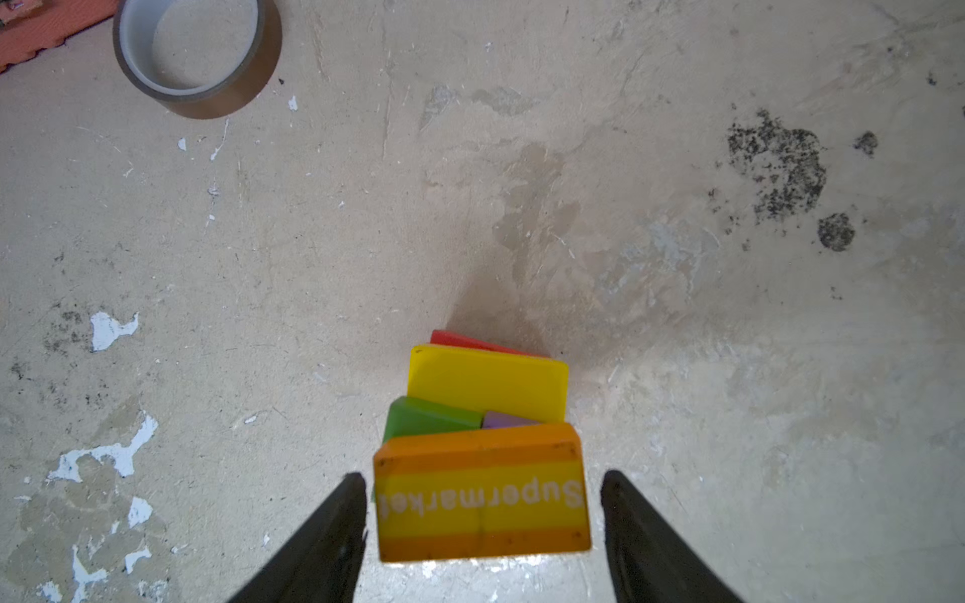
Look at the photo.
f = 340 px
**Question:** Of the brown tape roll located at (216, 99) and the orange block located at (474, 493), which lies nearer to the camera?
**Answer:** orange block

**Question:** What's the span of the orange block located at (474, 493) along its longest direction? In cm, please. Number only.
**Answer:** 5.4

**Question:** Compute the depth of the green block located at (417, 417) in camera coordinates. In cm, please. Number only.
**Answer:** 11.5

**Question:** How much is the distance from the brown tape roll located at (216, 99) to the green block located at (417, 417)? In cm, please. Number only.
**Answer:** 21.1

